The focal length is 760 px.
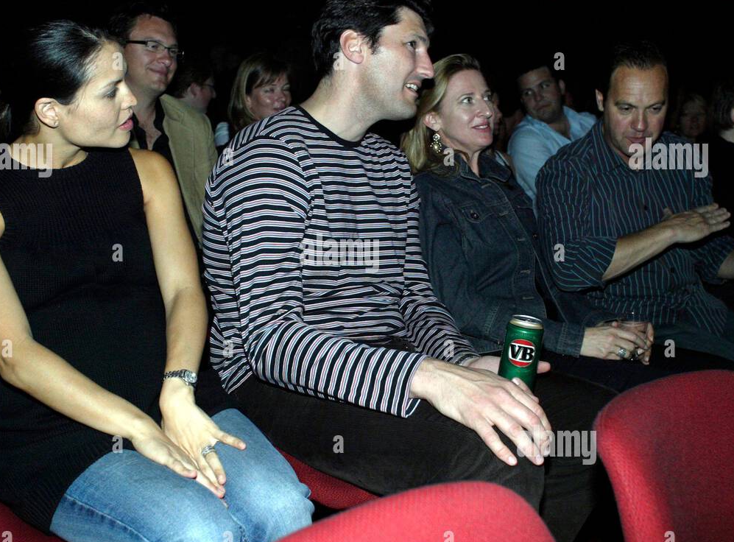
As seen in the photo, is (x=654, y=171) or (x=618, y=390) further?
(x=654, y=171)

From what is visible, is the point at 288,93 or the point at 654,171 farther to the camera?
the point at 288,93

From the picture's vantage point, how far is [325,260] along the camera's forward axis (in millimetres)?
1728

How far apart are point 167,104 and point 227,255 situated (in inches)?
80.1

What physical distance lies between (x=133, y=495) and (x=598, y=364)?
54.0 inches

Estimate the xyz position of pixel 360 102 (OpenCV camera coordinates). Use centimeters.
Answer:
(-2, -40, 183)

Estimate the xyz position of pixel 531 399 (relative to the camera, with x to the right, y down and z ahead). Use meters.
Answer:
(0.29, 0.23, 1.37)

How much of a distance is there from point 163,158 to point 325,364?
702 mm

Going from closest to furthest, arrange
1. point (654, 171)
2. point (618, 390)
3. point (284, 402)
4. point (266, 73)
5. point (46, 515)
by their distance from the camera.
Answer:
point (46, 515)
point (284, 402)
point (618, 390)
point (654, 171)
point (266, 73)

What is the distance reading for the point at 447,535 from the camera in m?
0.72

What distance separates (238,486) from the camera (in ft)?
4.75

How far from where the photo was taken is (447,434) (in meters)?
1.44

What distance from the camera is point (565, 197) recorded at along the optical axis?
2429 millimetres

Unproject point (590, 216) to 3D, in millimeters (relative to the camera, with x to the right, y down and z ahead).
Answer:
(704, -170, 2430)

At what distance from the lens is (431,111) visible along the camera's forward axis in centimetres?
245

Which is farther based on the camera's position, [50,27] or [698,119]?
[698,119]

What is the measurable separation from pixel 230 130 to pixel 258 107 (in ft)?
1.13

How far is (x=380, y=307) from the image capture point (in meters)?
1.87

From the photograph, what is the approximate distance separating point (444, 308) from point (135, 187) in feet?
2.75

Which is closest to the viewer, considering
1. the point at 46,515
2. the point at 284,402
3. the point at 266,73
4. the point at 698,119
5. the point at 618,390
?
the point at 46,515

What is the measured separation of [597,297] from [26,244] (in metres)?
1.72

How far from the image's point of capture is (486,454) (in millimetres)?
1387

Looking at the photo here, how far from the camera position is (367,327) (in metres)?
1.82
